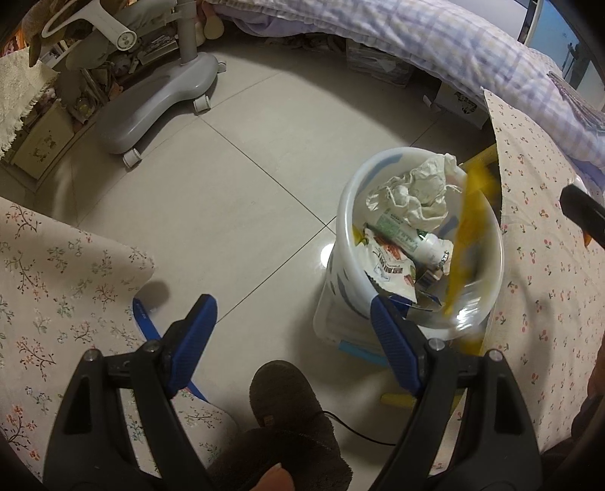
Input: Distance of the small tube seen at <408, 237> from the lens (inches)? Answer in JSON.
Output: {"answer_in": 9.1}
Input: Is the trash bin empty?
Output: No, the bin has crumpled white material, a tube and wrappers in it.
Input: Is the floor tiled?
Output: Yes, it is tiled.
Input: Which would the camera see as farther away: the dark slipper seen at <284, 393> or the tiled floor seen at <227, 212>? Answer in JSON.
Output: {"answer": "tiled floor"}
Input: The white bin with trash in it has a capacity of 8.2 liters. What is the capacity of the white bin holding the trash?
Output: The white bin has a capacity of 8.2 liters.
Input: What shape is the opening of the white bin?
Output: The opening of the bin is round.
